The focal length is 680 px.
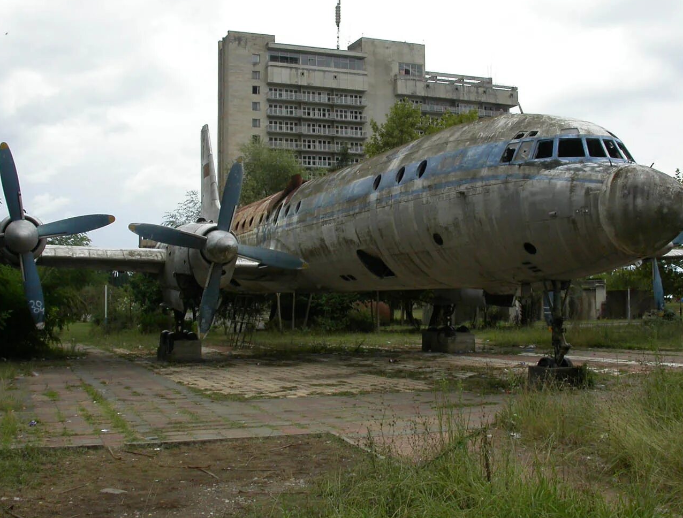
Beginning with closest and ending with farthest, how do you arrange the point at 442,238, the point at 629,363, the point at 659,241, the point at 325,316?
the point at 659,241, the point at 442,238, the point at 629,363, the point at 325,316

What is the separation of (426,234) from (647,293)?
33580mm

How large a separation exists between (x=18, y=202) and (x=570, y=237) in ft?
39.6

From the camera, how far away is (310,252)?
17.5 m

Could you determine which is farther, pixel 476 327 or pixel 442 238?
pixel 476 327

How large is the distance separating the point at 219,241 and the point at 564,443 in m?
10.3

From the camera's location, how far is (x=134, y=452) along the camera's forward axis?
6.69 meters

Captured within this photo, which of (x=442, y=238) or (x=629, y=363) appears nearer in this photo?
(x=442, y=238)

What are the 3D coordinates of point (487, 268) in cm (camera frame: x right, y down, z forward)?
(267, 17, 1241)

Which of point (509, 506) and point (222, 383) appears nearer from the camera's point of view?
point (509, 506)

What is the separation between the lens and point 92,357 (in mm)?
19808

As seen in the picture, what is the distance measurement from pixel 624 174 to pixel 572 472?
18.8 feet

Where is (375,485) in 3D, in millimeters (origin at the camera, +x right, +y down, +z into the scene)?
(244, 1624, 4881)

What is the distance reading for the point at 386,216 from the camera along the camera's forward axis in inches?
562

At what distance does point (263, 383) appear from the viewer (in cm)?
1299

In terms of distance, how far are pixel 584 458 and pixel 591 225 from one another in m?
4.88

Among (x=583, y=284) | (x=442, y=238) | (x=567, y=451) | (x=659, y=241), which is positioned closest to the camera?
(x=567, y=451)

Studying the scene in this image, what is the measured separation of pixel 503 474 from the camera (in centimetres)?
473

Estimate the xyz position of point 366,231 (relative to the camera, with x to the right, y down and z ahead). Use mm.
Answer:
(562, -610, 14965)

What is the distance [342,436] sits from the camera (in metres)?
7.29

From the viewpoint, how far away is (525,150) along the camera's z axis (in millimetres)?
11456

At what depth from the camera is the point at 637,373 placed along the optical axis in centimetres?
1146

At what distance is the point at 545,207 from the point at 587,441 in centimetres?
489
